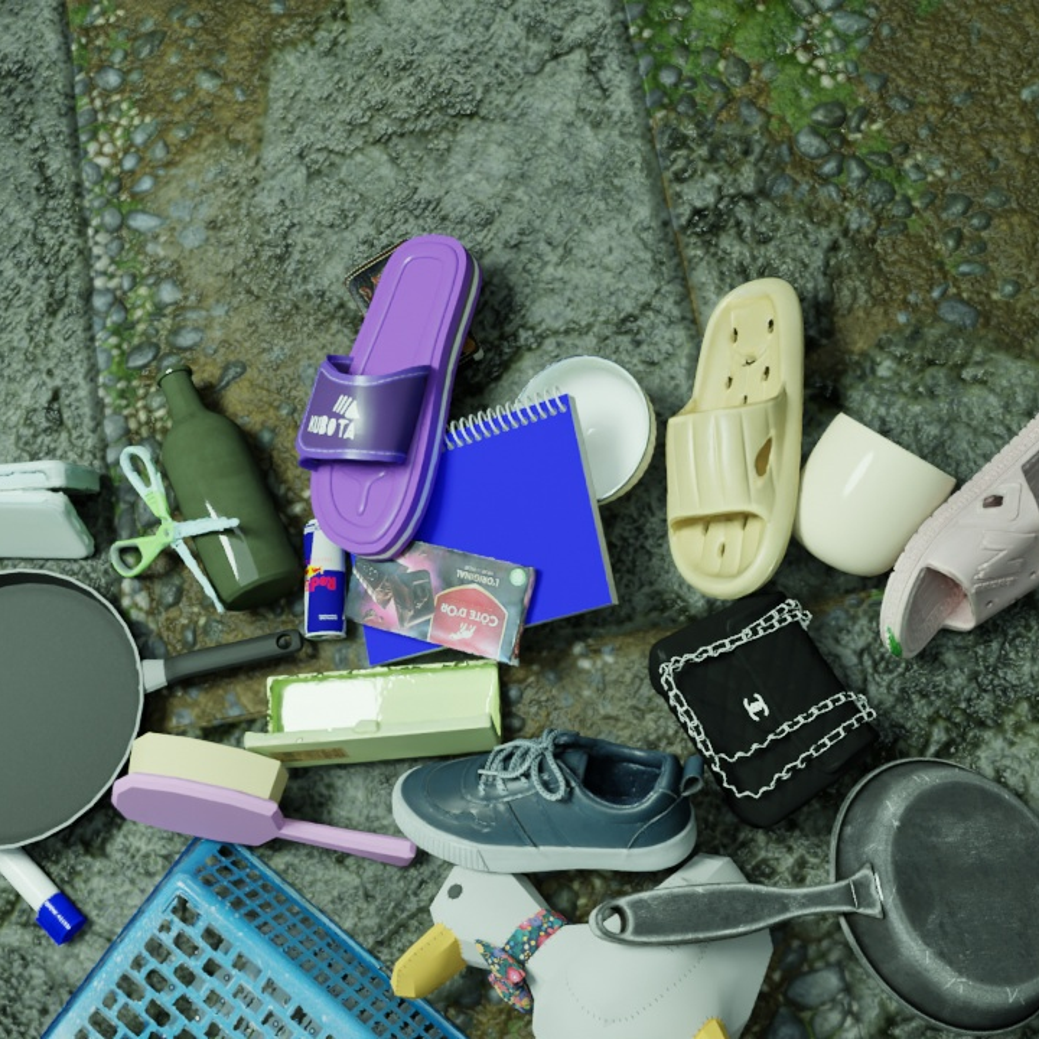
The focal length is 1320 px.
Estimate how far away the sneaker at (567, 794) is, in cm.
94.9
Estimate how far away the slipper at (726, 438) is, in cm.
99.6
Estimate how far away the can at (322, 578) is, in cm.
105.9
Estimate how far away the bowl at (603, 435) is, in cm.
102.7
